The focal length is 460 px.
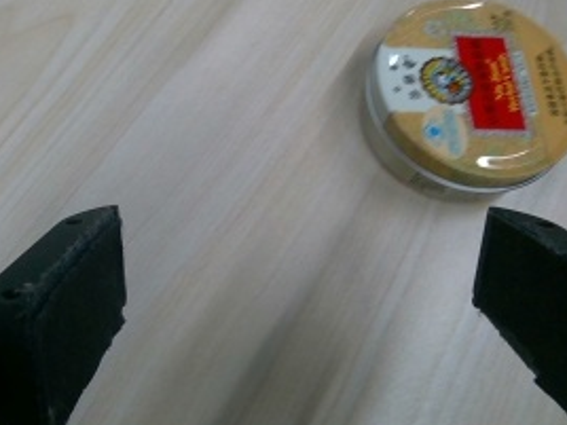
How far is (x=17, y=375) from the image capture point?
0.205ft

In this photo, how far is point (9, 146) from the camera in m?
0.152

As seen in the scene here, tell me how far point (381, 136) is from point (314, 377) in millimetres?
80

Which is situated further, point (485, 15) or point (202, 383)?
point (485, 15)

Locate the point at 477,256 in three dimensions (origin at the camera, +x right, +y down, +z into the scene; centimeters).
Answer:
(6.6, 1.5, 16.0)

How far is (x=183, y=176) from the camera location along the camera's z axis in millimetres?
156

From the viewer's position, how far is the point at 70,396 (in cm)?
7.1

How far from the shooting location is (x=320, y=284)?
0.151 m

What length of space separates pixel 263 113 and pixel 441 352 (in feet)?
0.331

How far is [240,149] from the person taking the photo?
0.162m

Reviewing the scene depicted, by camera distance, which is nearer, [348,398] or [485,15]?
[348,398]

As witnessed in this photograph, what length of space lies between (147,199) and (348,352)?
0.082 metres

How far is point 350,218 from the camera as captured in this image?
0.159 metres

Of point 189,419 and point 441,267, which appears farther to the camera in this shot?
point 441,267

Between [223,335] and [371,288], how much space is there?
50mm

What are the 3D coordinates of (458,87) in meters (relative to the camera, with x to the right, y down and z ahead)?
(0.057, -0.041, 0.151)

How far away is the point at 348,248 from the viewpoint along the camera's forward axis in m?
0.156

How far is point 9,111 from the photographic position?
6.16 inches

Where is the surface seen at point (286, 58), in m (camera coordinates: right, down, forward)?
(0.001, -0.060, 0.176)

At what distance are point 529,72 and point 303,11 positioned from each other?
0.087 meters

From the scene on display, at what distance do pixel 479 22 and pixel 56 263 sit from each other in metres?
0.156
